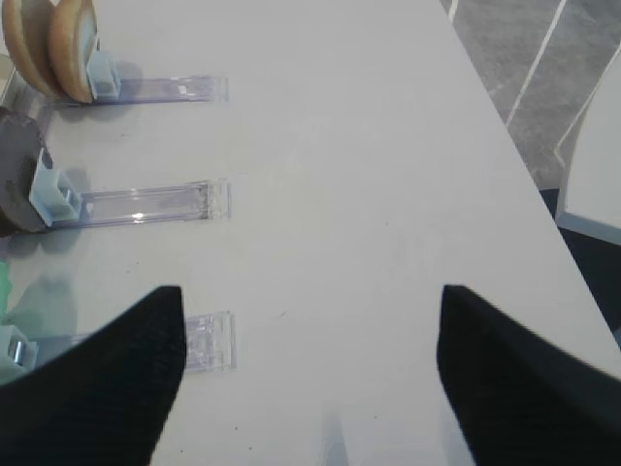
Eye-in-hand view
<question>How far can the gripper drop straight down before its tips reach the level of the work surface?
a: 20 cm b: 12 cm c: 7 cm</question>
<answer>a</answer>
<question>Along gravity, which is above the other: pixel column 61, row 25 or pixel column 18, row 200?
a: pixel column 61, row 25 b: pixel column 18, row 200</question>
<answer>a</answer>
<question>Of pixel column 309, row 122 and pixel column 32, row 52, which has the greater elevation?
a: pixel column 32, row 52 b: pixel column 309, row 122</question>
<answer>a</answer>
